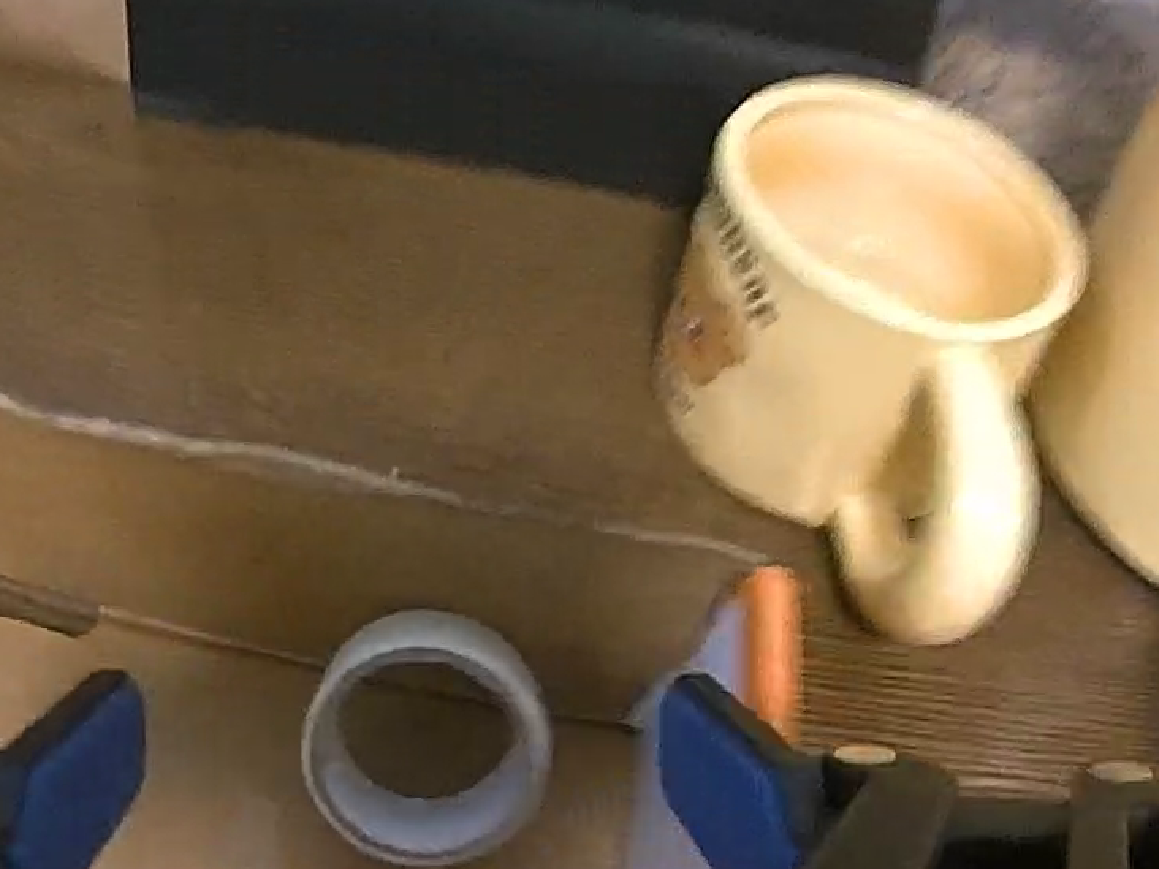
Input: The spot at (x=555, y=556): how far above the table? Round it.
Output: 6 cm
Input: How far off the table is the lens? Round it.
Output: 23 cm
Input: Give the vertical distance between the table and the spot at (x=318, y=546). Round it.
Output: 5 cm
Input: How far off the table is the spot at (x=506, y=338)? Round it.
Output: 0 cm
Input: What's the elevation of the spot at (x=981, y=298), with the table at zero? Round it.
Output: 5 cm
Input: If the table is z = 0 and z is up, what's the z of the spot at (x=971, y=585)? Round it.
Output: 5 cm
